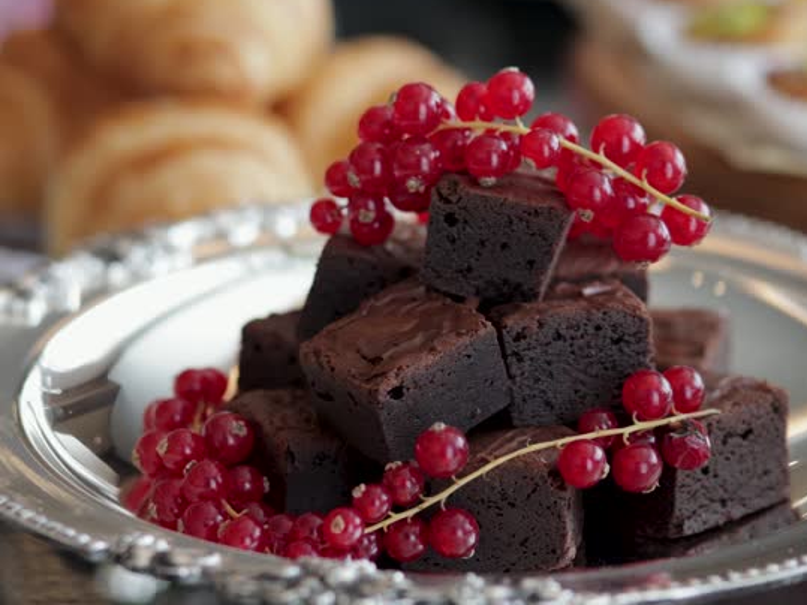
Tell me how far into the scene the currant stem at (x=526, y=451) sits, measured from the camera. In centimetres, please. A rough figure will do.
I'd say 41 centimetres.
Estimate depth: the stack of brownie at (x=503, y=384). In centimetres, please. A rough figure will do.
The stack of brownie at (x=503, y=384) sits about 43 centimetres away.
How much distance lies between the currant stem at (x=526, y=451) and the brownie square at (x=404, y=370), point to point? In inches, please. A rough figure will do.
Looks like 1 inch.
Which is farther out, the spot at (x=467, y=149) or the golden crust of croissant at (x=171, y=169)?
The golden crust of croissant at (x=171, y=169) is the more distant one.
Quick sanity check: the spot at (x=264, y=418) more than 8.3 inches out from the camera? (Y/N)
Y
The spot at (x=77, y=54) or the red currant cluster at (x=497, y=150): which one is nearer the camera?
The red currant cluster at (x=497, y=150) is nearer.
